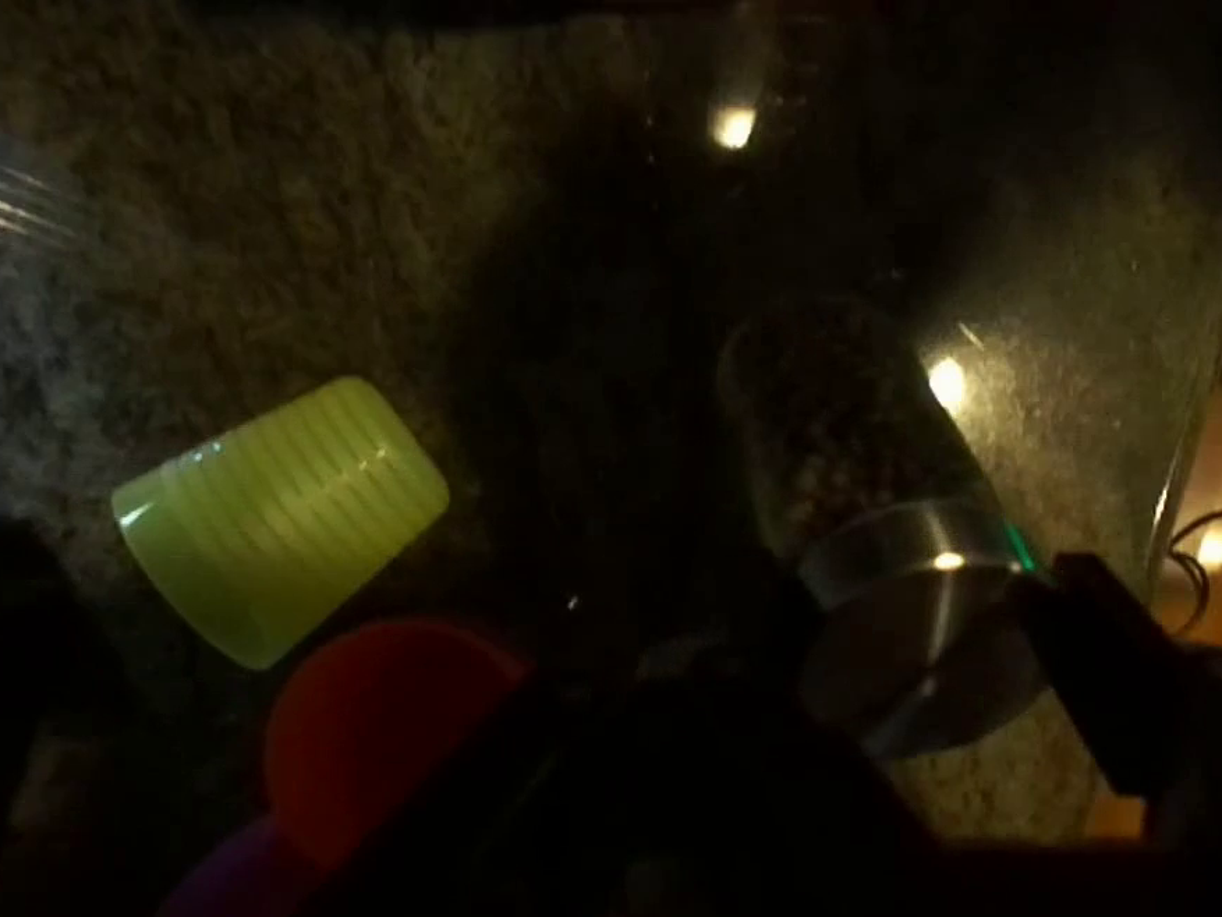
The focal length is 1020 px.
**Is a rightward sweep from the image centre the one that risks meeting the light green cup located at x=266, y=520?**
No.

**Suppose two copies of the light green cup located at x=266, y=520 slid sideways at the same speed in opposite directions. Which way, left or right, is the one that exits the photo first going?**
Left.

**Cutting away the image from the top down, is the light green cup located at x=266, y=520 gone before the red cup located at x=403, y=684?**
Yes.

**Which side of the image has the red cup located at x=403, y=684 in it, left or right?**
Left.

